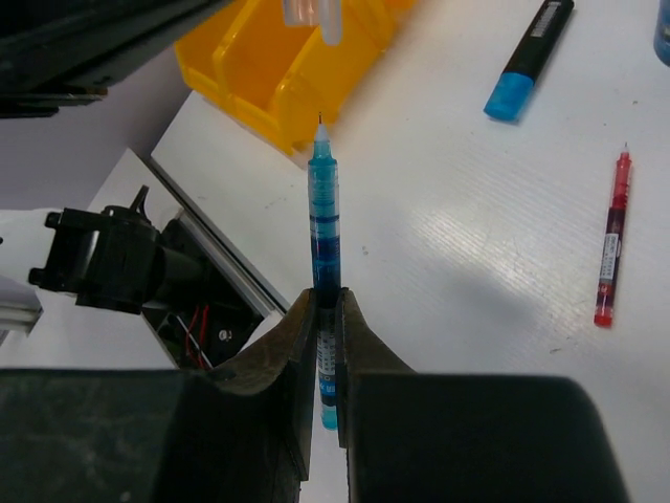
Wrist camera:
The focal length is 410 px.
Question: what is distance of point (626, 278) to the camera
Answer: 25.4 cm or so.

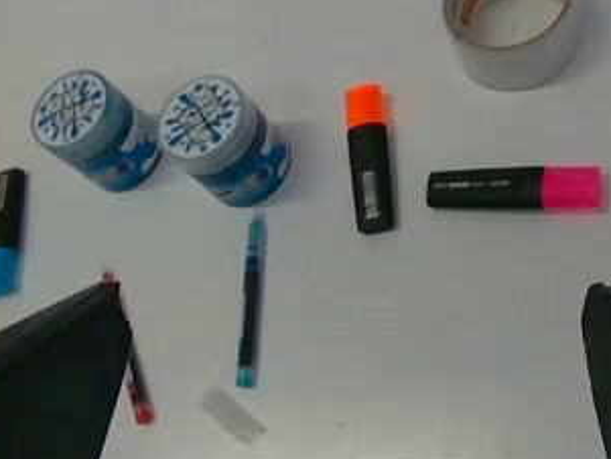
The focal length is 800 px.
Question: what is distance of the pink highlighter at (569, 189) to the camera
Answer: 45.2 cm or so.

